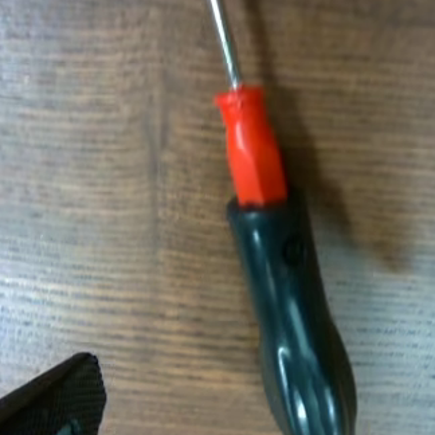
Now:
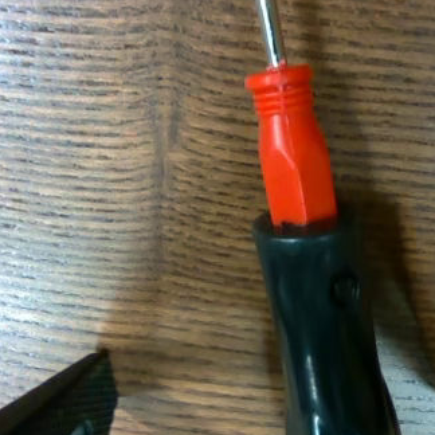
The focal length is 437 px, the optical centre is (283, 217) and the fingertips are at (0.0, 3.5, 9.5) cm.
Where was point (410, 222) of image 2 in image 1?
[350, 200]
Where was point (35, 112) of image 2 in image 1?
[57, 126]
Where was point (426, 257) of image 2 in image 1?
[364, 227]
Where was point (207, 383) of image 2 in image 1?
[199, 337]
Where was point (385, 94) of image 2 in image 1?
[324, 104]
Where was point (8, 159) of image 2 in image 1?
[37, 162]
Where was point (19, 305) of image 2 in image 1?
[47, 278]
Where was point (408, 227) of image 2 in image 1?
[349, 205]
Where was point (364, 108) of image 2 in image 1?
[309, 115]
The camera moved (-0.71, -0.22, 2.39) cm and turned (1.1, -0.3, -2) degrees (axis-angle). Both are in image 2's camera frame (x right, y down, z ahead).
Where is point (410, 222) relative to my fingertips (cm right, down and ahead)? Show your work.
In image 1: (350, 200)
Lens distortion: small
Corrected for the turn = (350, 200) rotated by (-1.1, 0.3, 2) degrees = (353, 211)
Shift in x = 353 − 410 = -57 px
Pixels from centre = 353 − 283 = 70 px
Depth = (focal length × move right − pixels from centre × move ahead) / shift = (437 × (-0.71) − 70 × 2.39) / (-57) = (-310.27 − 167.3) / (-57) = -477.57 / (-57) = 8.4 cm
Right of the camera = (x − centre x) × depth / focal length = (410 − 283) × 8.4 / 437 = 2.4 cm
Down from the camera = (y − centre y) × depth / focal length = (222 − 217) × 8.4 / 437 = 0.1 cm
From the fingertips = (right, down, depth) − fingertips = (2.4, 0.1, 8.4) − (0.0, 3.5, 9.5) = (2.4, -3.4, -1.1) cm
Is that point where the fingertips would close? no
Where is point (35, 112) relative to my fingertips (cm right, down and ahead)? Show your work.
In image 1: (57, 126)
Lens distortion: small
Corrected for the turn = (57, 126) rotated by (-1.1, 0.3, 2) degrees = (64, 127)
Shift in x = 64 − 35 = 29 px
Pixels from centre = 64 − 283 = -219 px
Depth = (focal length × move right − pixels from centre × move ahead) / shift = (437 × (-0.71) − (-219) × 2.39) / 29 = (-310.27 − (-523.41)) / 29 = 213.14 / 29 = 7.3 cm
Right of the camera = (x − centre x) × depth / focal length = (35 − 283) × 7.3 / 437 = -4.1 cm
Down from the camera = (y − centre y) × depth / focal length = (112 − 217) × 7.3 / 437 = -1.8 cm
From the fingertips = (right, down, depth) − fingertips = (-4.1, -1.8, 7.3) − (0.0, 3.5, 9.5) = (-4.1, -5.3, -2.2) cm
Is that point where the fingertips would close? no
